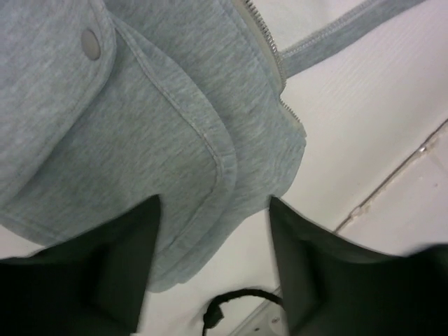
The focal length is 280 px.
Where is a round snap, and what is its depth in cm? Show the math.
Location: (89, 43)
Endpoints: (86, 30), (94, 60)
Size in pixels = √((94 − 86)² + (60 − 30)²) = 31 px
Actual size ≈ 1.7 cm
Distance = focal length × actual size ÷ size in pixels = 280 × 1.7 ÷ 31 = 15.4 cm
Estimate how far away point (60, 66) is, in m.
0.156
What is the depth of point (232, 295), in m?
0.313
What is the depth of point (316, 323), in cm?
7.8
